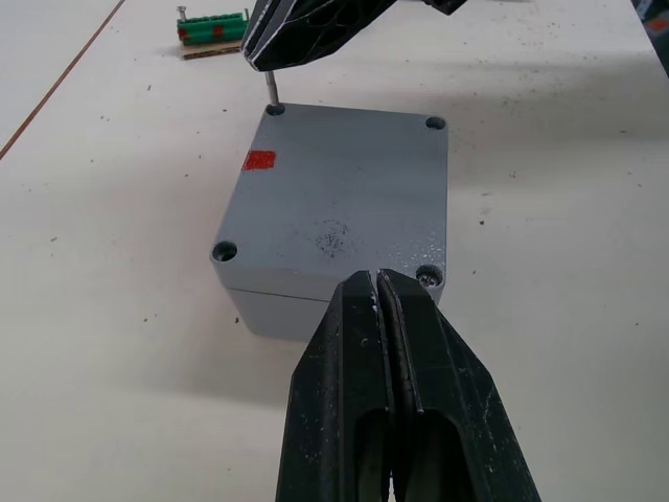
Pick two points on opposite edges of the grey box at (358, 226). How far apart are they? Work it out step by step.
Physical size: about 6.9 cm
Endpoints: (225, 213), (445, 236)
Size in pixels = sqrt((445 - 225)^2 + (236 - 213)^2) = 221 px
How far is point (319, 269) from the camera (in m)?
0.120
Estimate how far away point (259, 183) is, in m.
0.138
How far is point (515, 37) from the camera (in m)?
0.291
